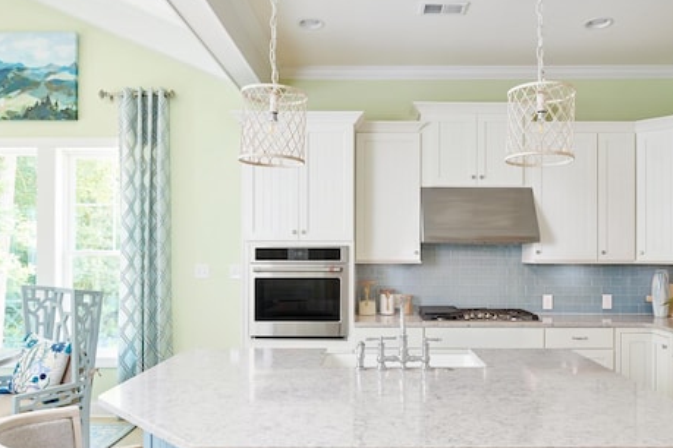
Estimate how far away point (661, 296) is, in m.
4.15
